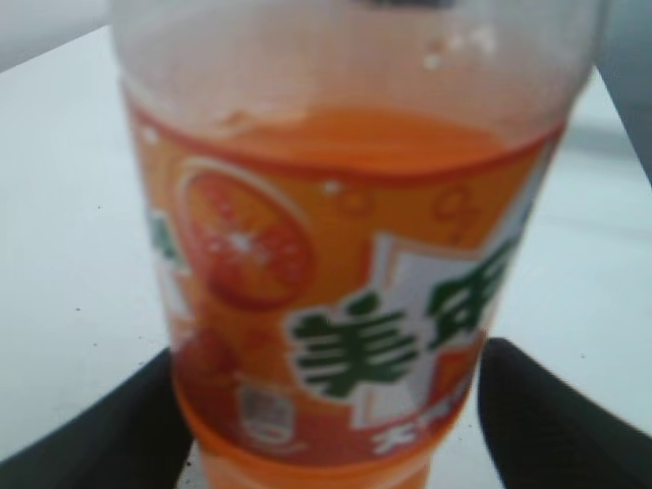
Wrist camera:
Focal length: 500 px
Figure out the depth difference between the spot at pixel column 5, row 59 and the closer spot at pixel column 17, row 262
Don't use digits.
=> two hundred eight millimetres
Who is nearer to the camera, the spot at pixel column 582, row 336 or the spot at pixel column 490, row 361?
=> the spot at pixel column 490, row 361
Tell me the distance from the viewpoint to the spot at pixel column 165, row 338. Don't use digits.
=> two hundred twenty-nine millimetres
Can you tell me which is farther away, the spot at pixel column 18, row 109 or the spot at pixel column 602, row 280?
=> the spot at pixel column 18, row 109
